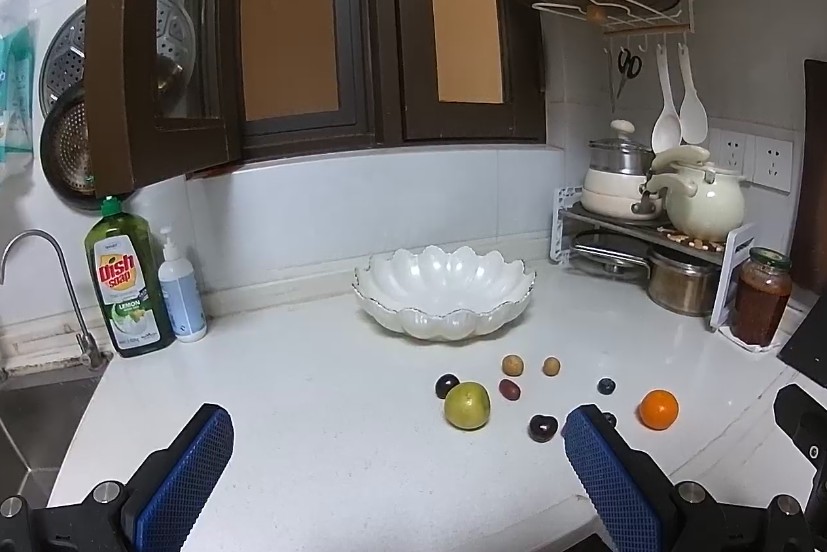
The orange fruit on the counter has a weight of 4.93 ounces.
What width must the gripper clear to close on the green apple at (466, 404)? Report lengths in cm. A rough figure will do. Answer in JSON. Answer: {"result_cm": 5}
depth from camera for the dish soap bottle at (126, 284)
Report lengths in cm. A rough figure will do. Answer in JSON. Answer: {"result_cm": 51}
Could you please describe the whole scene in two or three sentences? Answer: A white kitchen counter holds an empty scalloped white bowl with several loose fruits in front of it, including a round green one and an orange one. Soap bottles stand beside a sink on the left, while a small rack with pots and a jar of dark reddish-brown contents sit on the right. Two gripper fingers with blue pads reach in from the bottom of the view.
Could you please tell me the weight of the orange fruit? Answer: 4.93 ounces
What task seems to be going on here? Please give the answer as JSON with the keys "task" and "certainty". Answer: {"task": "possibly picking up the loose fruits and placing them in the white bowl", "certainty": "likely, but not confirmed by the photo"}
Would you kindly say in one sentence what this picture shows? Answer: It shows a kitchen counter with a white scalloped bowl, scattered fruits, soap bottles and cookware, seen from behind a pair of blue-padded gripper fingers.
